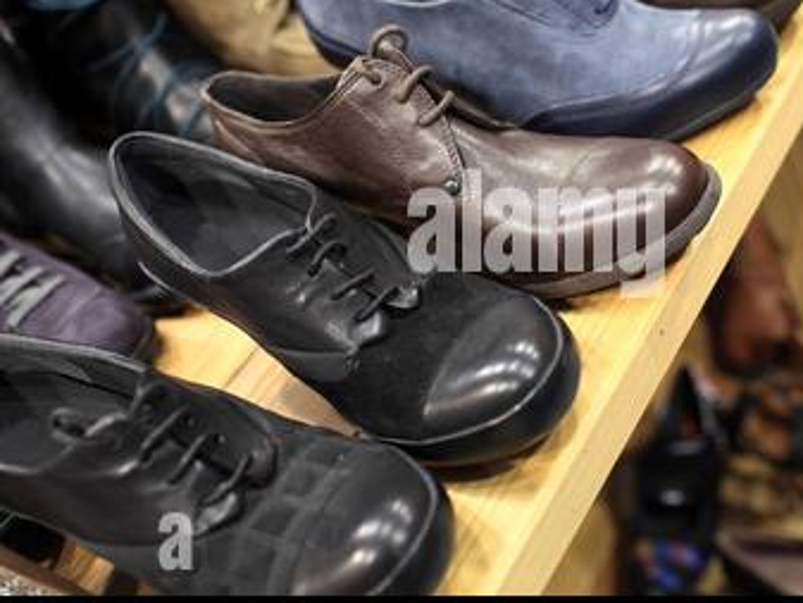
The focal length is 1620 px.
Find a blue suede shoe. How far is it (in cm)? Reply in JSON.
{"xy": [534, 32], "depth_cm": 85.5}
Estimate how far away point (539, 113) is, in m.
0.867
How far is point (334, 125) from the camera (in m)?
0.803
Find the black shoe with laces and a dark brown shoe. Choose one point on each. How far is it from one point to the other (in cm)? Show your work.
Black shoe with laces: at (346, 306), depth ≈ 77.5 cm
Dark brown shoe: at (472, 168), depth ≈ 81.4 cm
Difference in the image plane ≈ 9.0 cm
Depth difference = 81.4 - 77.5 = 3.9 cm
Straight-line distance = sqrt(difference in the image plane^2 + depth difference^2) = sqrt(9.0^2 + 3.9^2) = 9.8 cm
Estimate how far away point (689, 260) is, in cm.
81.1
